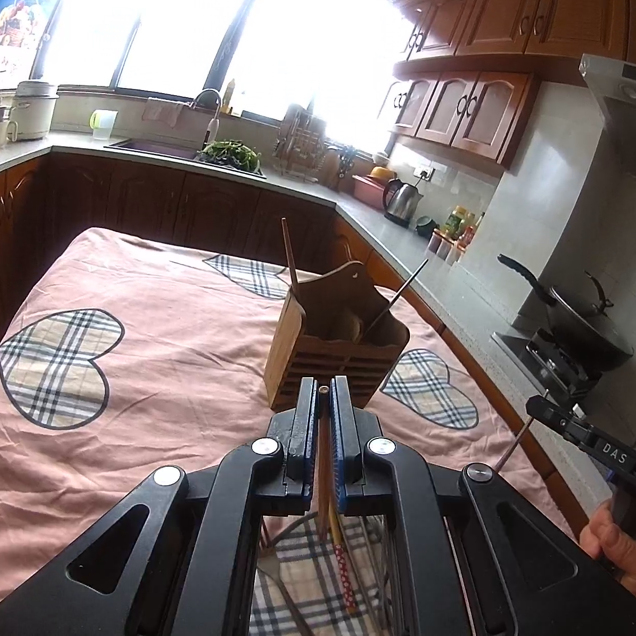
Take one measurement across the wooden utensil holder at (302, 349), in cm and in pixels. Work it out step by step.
Physical size ≈ 17.0 cm
Edge pixels: (273, 337), (409, 331)
Size in the image = √((409 - 273)² + (337 - 331)²) = 136 px
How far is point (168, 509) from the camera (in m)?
0.052
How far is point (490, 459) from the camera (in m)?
0.410
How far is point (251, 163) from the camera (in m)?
1.487
